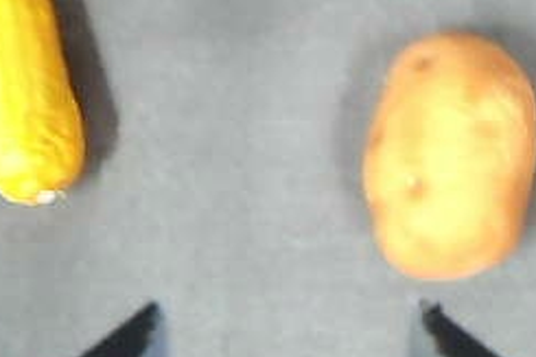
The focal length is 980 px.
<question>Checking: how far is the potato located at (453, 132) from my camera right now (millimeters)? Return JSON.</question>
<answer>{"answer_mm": 342}</answer>
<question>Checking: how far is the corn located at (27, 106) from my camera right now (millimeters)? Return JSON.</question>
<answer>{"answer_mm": 439}</answer>
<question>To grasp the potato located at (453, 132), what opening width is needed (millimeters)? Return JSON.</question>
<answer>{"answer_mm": 60}</answer>
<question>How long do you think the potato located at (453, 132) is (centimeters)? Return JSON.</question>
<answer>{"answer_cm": 9.0}</answer>
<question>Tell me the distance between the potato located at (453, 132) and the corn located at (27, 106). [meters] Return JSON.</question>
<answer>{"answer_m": 0.201}</answer>
